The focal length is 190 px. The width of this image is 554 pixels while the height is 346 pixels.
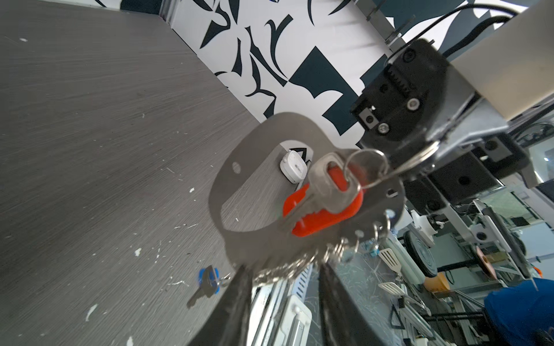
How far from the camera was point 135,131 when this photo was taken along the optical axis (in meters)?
0.40

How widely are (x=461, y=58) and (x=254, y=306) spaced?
0.43 meters

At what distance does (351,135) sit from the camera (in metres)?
0.69

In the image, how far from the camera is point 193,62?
0.65 m

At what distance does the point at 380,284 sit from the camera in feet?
2.11

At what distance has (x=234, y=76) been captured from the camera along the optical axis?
73.5cm

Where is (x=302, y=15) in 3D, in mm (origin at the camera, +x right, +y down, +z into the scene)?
(54, -422, 583)

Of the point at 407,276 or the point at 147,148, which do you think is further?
the point at 407,276

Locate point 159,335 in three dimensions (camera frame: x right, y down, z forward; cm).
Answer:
(-17.2, 21.9, 26.6)

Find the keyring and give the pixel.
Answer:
(368, 152)

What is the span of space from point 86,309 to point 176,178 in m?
0.21

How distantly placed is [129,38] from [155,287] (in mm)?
590

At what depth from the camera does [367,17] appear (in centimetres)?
51.3

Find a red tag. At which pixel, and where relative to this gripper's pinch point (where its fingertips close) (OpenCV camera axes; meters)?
(324, 221), offset (0.021, -0.025, 0.000)

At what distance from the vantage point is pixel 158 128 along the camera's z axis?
0.43m

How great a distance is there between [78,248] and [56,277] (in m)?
0.03

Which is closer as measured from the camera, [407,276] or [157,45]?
[157,45]

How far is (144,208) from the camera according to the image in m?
0.33

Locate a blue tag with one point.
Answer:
(207,280)

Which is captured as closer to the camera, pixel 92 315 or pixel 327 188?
pixel 327 188
